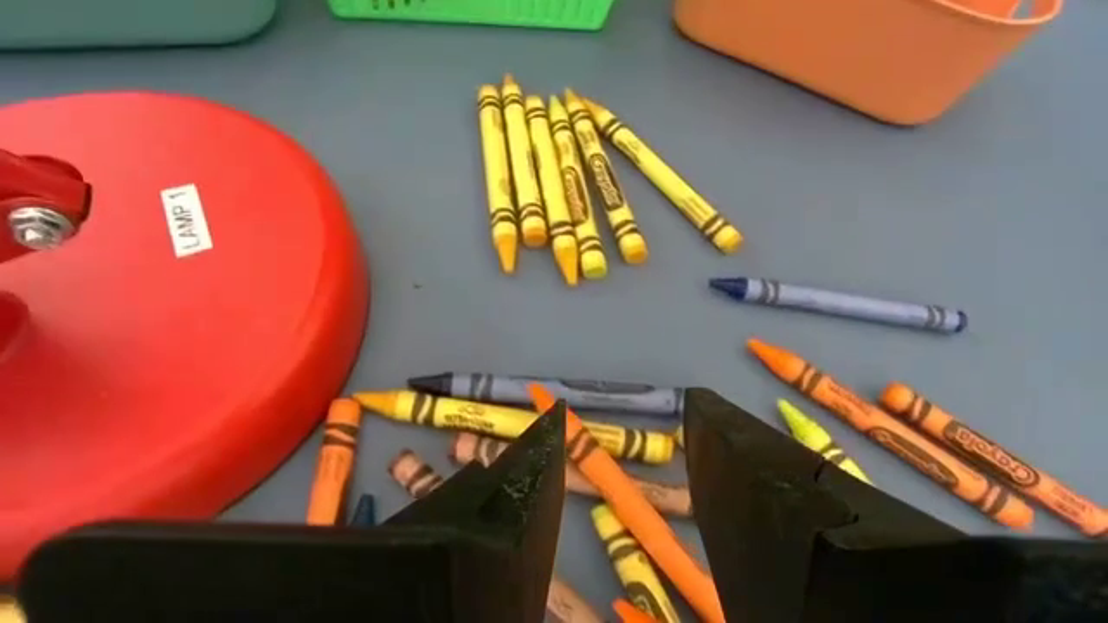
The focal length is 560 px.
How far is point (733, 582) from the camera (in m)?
0.08
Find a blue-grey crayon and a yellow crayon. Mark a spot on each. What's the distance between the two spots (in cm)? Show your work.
Blue-grey crayon: at (752, 291), depth ≈ 19.3 cm
Yellow crayon: at (702, 215), depth ≈ 20.9 cm
Difference across the image ≈ 3.2 cm
Depth difference = 20.9 - 19.3 = 1.6 cm
Distance = √(difference across the image² + depth difference²) = √(3.2² + 1.6²) = 3.6 cm
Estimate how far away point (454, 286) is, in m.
0.19
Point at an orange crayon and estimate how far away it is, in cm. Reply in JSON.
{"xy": [994, 500], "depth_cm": 16.3}
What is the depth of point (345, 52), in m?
0.24
